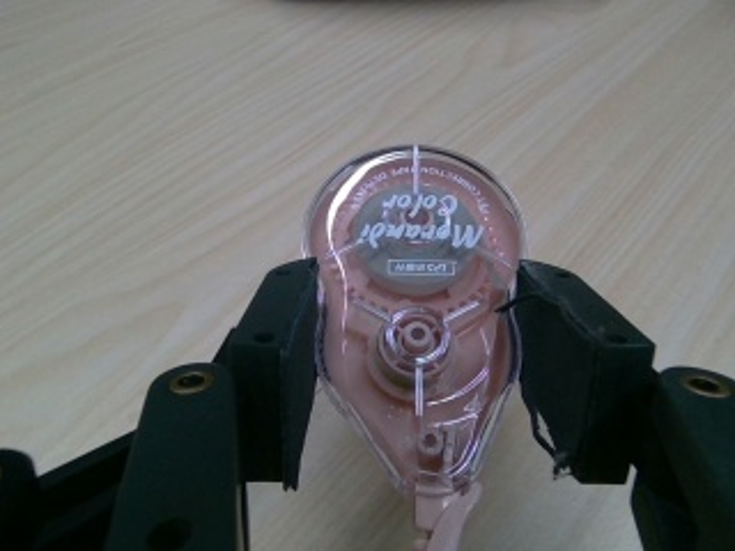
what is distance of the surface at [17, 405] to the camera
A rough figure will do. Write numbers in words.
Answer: Fifteen centimetres.
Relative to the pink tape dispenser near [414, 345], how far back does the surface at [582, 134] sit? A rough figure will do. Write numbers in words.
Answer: Fourteen centimetres.
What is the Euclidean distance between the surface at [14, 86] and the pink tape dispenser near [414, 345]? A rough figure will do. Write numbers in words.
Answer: Thirty centimetres.
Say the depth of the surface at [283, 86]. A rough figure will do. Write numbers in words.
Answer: Twenty-six centimetres.
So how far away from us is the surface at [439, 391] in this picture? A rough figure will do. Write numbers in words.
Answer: Eight centimetres.
